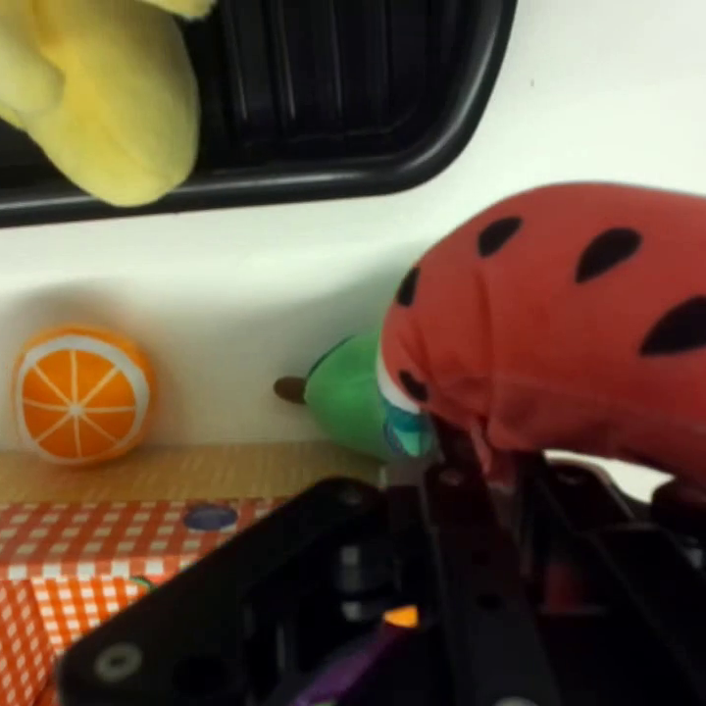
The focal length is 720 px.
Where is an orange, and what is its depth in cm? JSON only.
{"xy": [83, 371], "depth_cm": 26.7}
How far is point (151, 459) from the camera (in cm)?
30.8
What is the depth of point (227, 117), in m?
0.260
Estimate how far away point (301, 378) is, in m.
0.305
